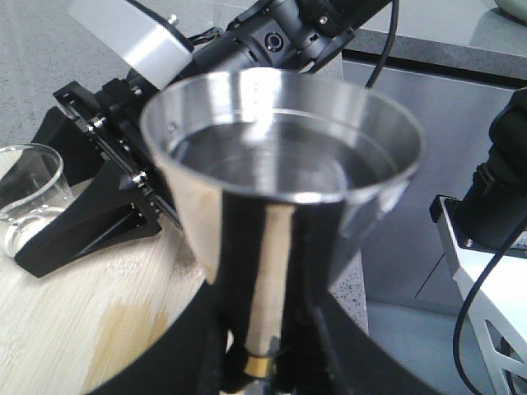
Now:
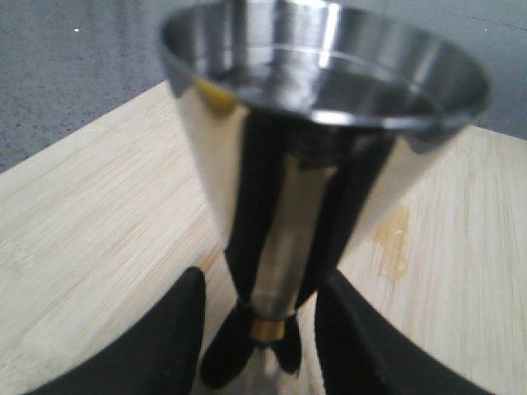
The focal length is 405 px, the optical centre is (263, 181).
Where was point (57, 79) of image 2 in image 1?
out of view
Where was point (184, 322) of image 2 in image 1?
on the gripper
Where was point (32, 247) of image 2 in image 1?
out of view
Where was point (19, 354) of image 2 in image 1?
out of view
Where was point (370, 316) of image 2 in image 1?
on the gripper
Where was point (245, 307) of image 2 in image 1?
on the gripper
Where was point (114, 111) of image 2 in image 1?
out of view
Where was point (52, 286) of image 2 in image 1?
out of view
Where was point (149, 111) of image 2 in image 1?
out of view
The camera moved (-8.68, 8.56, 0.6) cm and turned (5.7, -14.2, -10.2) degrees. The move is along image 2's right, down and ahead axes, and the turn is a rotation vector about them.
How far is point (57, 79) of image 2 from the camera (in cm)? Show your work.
In image 1: out of view, so can't triangulate
Depth ≈ 32.7 cm
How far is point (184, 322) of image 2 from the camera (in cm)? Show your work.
In image 1: it moves with the camera, so can't triangulate
Depth ≈ 8.7 cm
